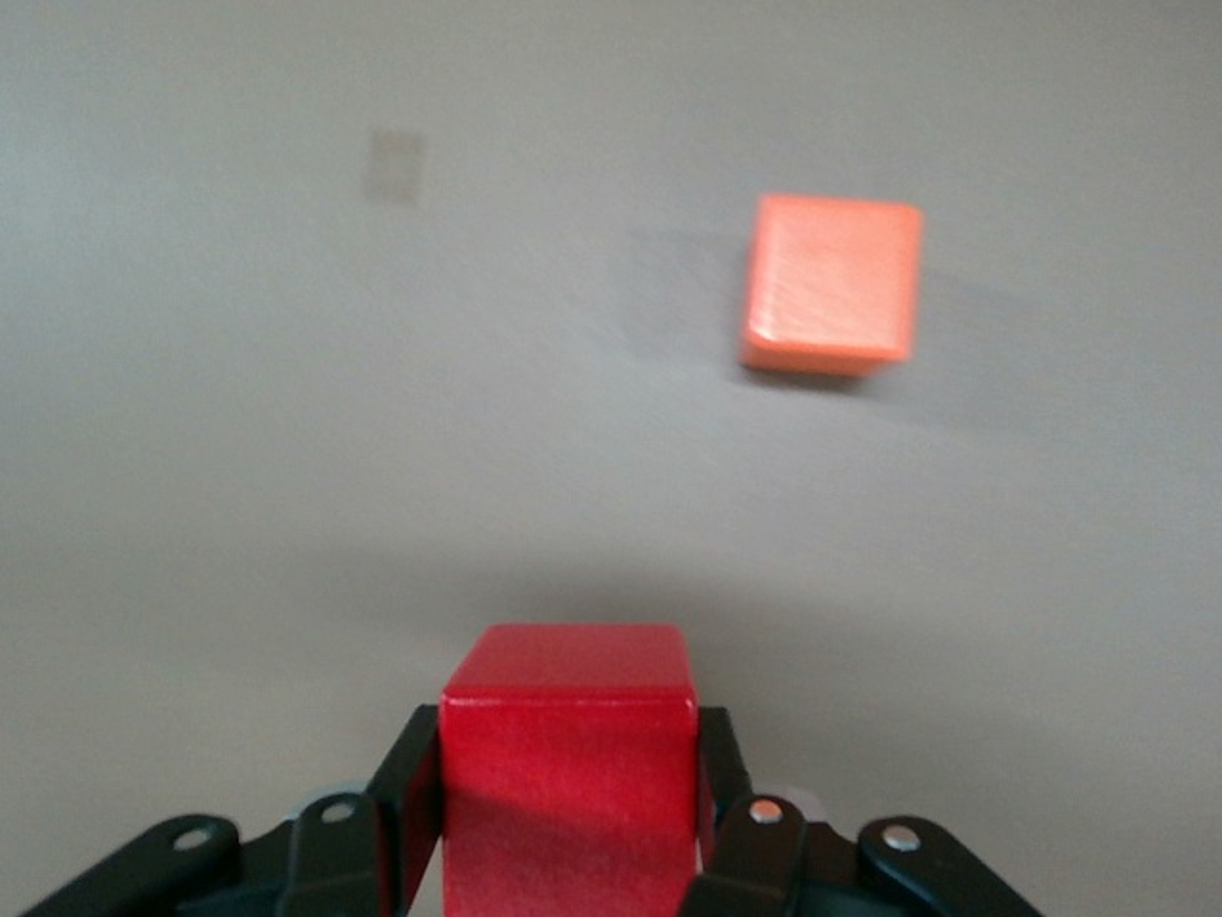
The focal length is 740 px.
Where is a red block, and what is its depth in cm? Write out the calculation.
Position in the image: (566, 717)
Opposite edges: (442, 770), (695, 770)
Size in the image = 695 - 442 = 253 px
Physical size: about 4.7 cm
Distance from the camera = focal length * physical size / size in the image = 740 * 4.7 / 253 = 13.7 cm
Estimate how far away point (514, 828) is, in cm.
13.7
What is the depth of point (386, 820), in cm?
12.0
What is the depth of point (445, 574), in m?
0.294
